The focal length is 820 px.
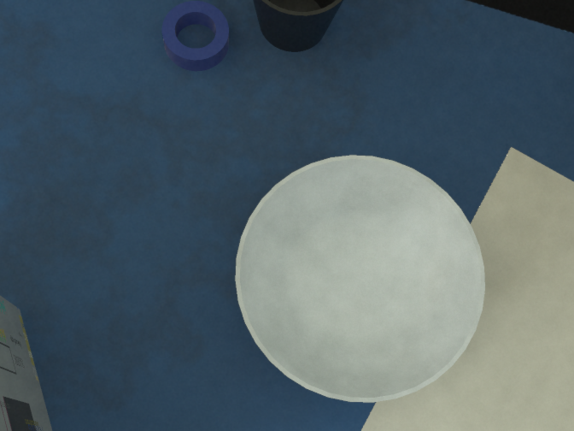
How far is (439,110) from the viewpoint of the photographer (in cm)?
66.1

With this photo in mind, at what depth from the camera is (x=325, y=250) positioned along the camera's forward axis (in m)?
0.616

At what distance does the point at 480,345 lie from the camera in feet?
1.990

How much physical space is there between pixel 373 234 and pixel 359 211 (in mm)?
21

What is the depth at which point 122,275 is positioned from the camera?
0.607 metres

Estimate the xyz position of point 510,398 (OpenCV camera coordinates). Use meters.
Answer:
(0.163, 0.134, 0.597)

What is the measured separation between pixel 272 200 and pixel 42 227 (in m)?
0.174

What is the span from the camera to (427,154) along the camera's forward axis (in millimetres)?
649

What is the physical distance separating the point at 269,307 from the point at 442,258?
5.19 inches

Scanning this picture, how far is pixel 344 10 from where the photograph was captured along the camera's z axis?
682 mm

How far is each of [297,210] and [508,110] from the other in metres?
0.200

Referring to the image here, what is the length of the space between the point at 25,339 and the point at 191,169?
172 mm

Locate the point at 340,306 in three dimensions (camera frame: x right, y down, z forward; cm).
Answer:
(3.9, 6.7, 60.5)

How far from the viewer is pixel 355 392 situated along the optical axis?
0.550m

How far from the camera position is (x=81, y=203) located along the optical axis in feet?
2.038

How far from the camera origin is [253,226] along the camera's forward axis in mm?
575

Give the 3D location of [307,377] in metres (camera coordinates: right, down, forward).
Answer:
(0.014, 0.109, 0.555)
